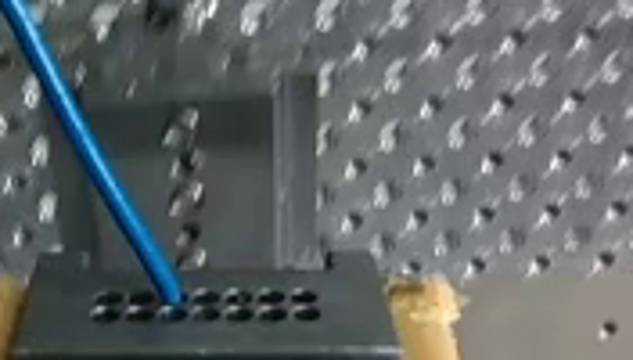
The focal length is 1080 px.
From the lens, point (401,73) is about 30 cm away.
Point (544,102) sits 31 cm from the camera.
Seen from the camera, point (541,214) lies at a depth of 34 cm.
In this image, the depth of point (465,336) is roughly 36 cm.
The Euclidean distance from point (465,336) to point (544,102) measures 9 cm.
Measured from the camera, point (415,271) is 35 cm away.
